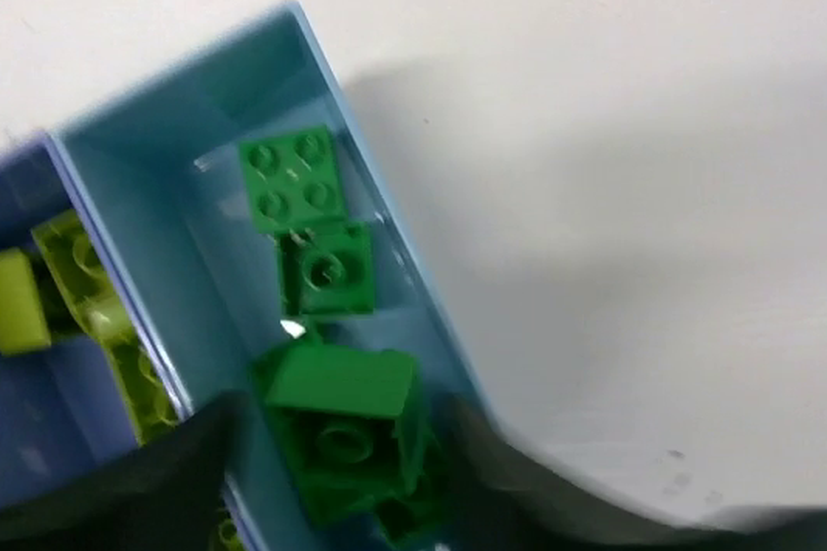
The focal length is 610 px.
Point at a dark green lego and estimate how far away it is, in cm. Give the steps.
Pixel: (288, 169)
Edge pixels: (283, 135), (302, 228)
Apparent size = sqrt((302 - 283)^2 + (228 - 135)^2) = 95 px
Real size: about 3.2 cm
Depth = focal length * real size / apparent size = 610 * 3.2 / 95 = 20.5 cm
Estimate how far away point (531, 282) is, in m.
0.22
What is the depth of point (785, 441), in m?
0.22
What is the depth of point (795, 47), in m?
0.21
